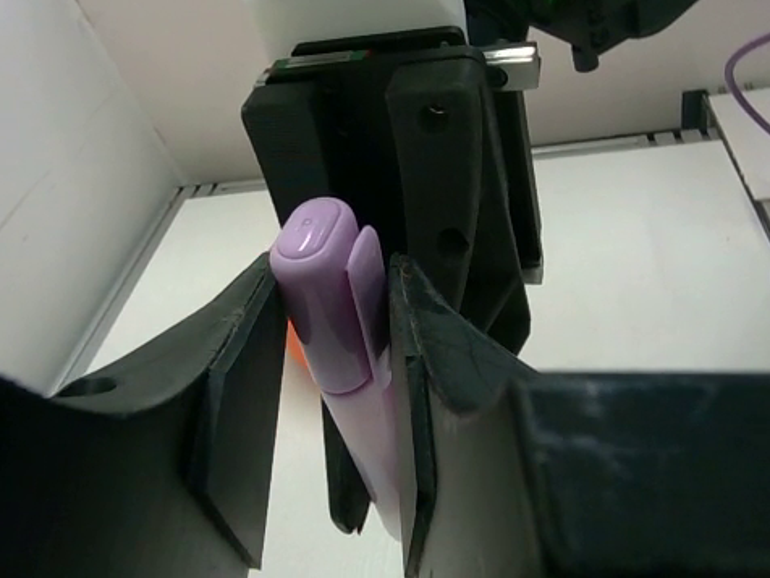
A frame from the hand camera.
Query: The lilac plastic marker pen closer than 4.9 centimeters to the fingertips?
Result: yep
